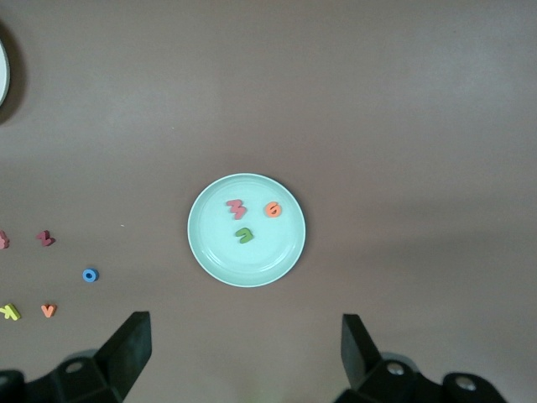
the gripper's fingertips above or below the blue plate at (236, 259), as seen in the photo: Below.
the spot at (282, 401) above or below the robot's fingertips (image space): Below.
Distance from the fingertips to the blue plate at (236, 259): 42 centimetres.
